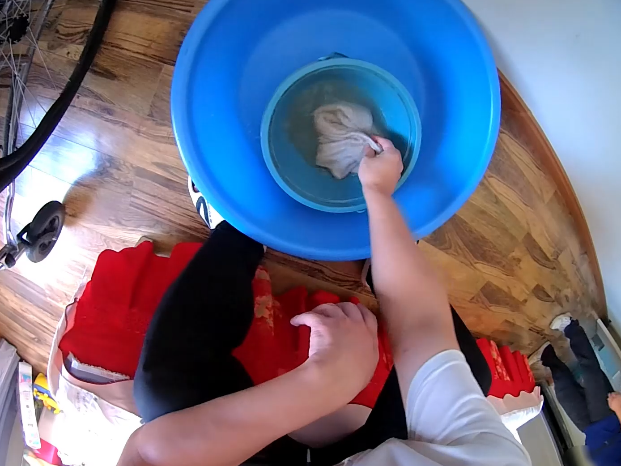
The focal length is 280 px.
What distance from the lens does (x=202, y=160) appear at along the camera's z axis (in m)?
0.407

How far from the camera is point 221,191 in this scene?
0.451 m

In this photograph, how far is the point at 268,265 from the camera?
29.95 inches

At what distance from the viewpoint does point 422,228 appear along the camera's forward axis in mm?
533

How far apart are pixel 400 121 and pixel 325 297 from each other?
0.498 metres

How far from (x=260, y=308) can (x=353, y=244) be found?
0.272 m

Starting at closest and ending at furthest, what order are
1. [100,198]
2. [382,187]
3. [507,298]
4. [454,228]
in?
[382,187] < [100,198] < [454,228] < [507,298]

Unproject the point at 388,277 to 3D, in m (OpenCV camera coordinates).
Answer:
(0.102, 0.057, 0.348)

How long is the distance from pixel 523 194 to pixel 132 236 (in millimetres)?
1235

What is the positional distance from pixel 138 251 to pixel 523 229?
1242mm

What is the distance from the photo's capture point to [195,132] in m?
0.383

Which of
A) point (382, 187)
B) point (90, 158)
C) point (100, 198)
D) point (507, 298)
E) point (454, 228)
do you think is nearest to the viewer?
point (382, 187)

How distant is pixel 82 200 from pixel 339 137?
2.321 ft

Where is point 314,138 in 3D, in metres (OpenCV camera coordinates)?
(0.009, -0.196, 0.544)

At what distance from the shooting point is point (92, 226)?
0.619 meters

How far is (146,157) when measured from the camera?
549 mm

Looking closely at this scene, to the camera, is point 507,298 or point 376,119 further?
point 507,298

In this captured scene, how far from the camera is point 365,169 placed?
45.7 cm

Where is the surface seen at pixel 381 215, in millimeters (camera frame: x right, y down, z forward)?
(109, -28, 415)

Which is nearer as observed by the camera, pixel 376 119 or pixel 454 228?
pixel 376 119

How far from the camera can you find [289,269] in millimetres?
762

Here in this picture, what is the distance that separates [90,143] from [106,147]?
5.3cm
